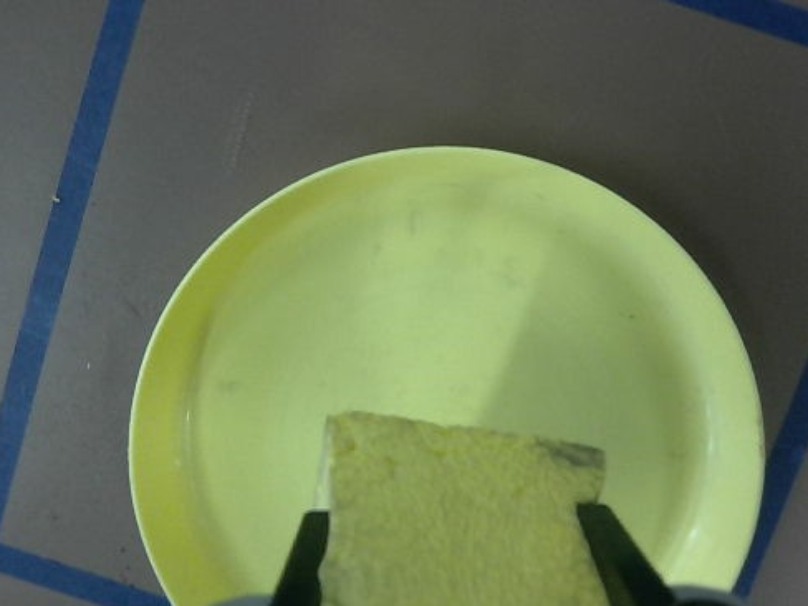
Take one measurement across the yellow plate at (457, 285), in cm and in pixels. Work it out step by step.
Real size ≈ 17.6 cm
Edges: (135, 396), (745, 356)
Size in the image = √((745 - 135)² + (396 - 356)²) = 611 px
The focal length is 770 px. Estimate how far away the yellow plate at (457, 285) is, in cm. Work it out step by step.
Depth = focal length × real size / size in the image = 770 × 17.6 / 611 = 22.2 cm
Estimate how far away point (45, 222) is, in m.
0.237
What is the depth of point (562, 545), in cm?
14.1
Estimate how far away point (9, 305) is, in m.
0.240
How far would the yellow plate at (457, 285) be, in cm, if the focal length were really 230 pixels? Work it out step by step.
Depth = focal length × real size / size in the image = 230 × 17.6 / 611 = 6.6 cm
